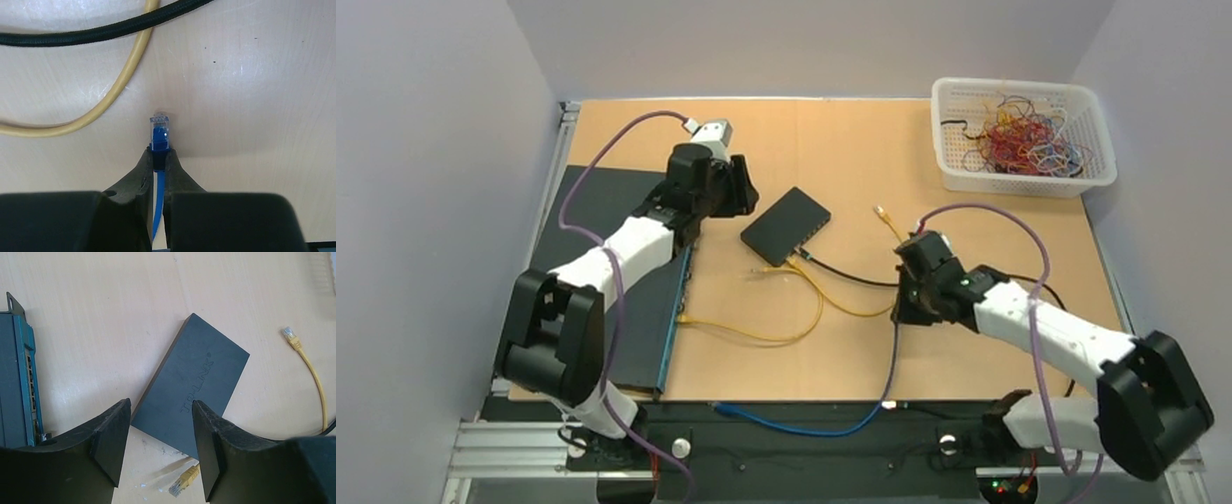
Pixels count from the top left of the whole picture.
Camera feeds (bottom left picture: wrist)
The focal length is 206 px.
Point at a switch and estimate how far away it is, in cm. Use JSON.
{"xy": [194, 383], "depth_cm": 24.9}
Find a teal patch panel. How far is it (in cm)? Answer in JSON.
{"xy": [20, 383], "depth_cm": 17.6}
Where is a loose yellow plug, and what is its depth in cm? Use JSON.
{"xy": [183, 483], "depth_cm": 22.9}
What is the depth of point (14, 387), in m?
0.17
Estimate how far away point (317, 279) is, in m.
0.37
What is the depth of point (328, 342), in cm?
36.5
